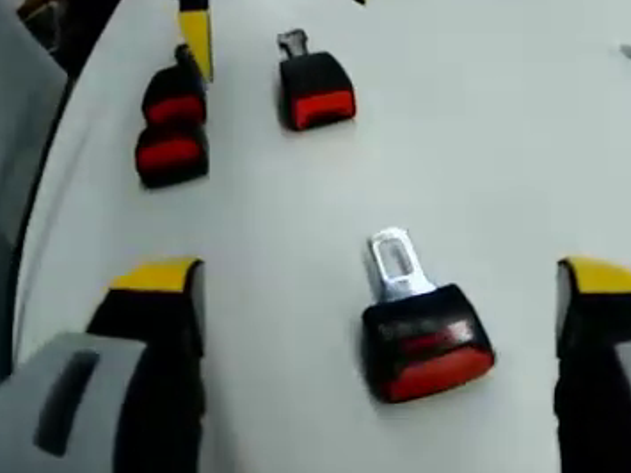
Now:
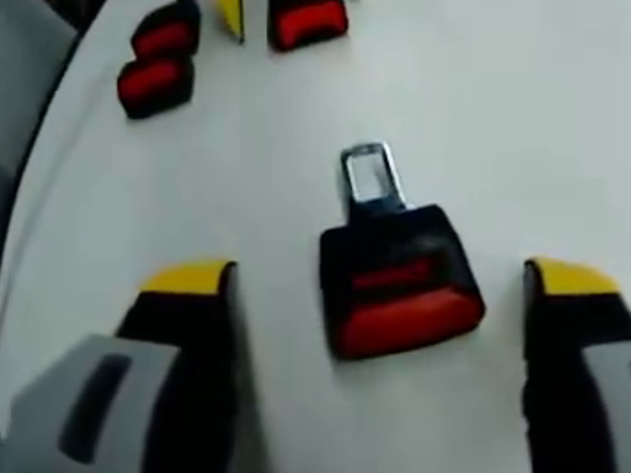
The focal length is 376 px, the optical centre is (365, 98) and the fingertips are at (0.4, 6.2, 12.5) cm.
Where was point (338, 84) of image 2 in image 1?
[351, 168]
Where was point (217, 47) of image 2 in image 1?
[228, 118]
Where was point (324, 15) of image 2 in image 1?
[335, 101]
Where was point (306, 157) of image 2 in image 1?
[331, 238]
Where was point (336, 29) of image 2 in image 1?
[346, 113]
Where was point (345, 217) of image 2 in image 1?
[373, 293]
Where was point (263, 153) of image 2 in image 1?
[289, 233]
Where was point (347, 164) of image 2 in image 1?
[374, 249]
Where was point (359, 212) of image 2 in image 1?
[389, 290]
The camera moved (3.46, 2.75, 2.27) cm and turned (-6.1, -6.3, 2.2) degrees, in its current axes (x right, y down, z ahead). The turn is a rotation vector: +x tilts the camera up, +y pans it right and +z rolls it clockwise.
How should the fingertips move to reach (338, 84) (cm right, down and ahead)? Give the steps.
In image 1: (351, 168)
Lens distortion: small
Without the rotation = (351, 168) rotated by (6.1, 6.3, -2.2) degrees = (394, 127)
Parallax in x = 394 - 338 = 56 px
Pixels from centre = 394 - 365 = 29 px
Depth = (focal length * move right - pixels from centre * move ahead) / parallax = (376 * 3.46 - 29 * 2.27) / 56 = (1300.96 - 65.83) / 56 = 1235.13 / 56 = 22.1 cm
Right of the camera = (x - centre x) * depth / focal length = (338 - 365) * 22.1 / 376 = -1.6 cm
Down from the camera = (y - centre y) * depth / focal length = (84 - 98) * 22.1 / 376 = -0.8 cm
Offset = (right, down, depth) - fingertips = (-1.6, -0.8, 22.1) - (0.4, 6.2, 12.5) = (-2.0, -7.0, 9.6) cm
Between the fingers? no
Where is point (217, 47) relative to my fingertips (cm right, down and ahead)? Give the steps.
In image 1: (228, 118)
Lens distortion: small
Without the rotation = (228, 118) rotated by (6.1, 6.3, -2.2) degrees = (273, 82)
Parallax in x = 273 - 217 = 56 px
Pixels from centre = 273 - 365 = -92 px
Depth = (focal length * move right - pixels from centre * move ahead) / parallax = (376 * 3.46 - (-92) * 2.27) / 56 = (1300.96 - (-208.84)) / 56 = 1509.8 / 56 = 27.0 cm
Right of the camera: about -11.3 cm
Down from the camera: about -4.0 cm
Offset = (right, down, depth) - fingertips = (-11.3, -4.0, 27.0) - (0.4, 6.2, 12.5) = (-11.7, -10.2, 14.5) cm
Between the fingers? no
